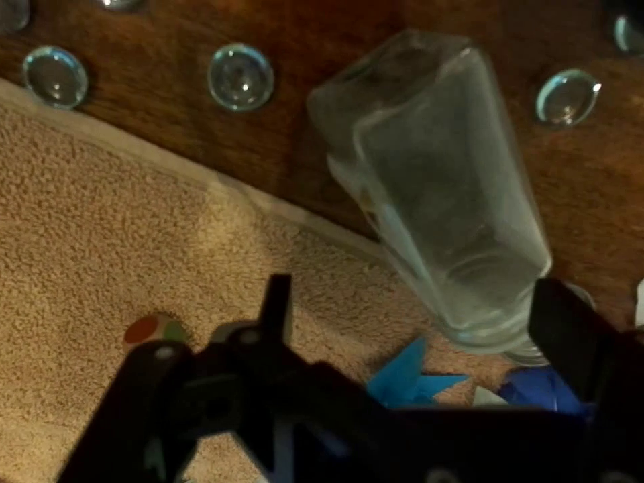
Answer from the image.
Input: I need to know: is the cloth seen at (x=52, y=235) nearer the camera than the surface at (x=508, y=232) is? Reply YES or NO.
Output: NO
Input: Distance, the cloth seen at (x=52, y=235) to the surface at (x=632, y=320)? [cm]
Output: 25.2 centimeters
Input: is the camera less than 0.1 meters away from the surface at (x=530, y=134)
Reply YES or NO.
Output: NO
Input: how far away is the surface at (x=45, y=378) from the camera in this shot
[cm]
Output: 23.6 centimeters
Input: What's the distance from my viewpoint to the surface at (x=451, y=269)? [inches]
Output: 6.2 inches
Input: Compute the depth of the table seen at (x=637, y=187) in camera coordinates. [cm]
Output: 18.9 centimeters
